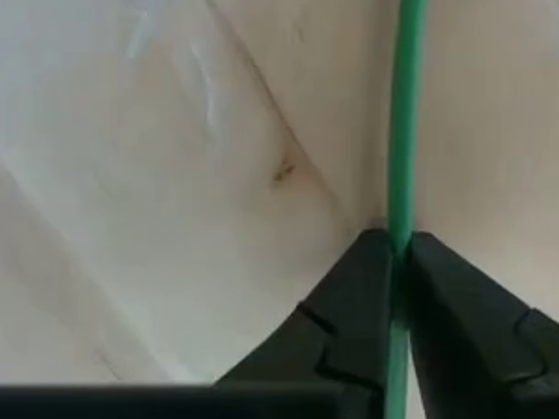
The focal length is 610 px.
point (399, 73)-point (276, 377) closer to camera - point (276, 377)
depth reading for point (254, 375) - 6.3 centimetres
camera depth of point (62, 377) - 12.4 centimetres
distance between point (23, 202) and point (62, 377) - 3.5 centimetres
point (498, 410) z-depth - 5.7 centimetres
est. distance point (254, 375) to point (263, 75) - 5.4 centimetres
camera-to-point (23, 202) distance - 11.2 centimetres
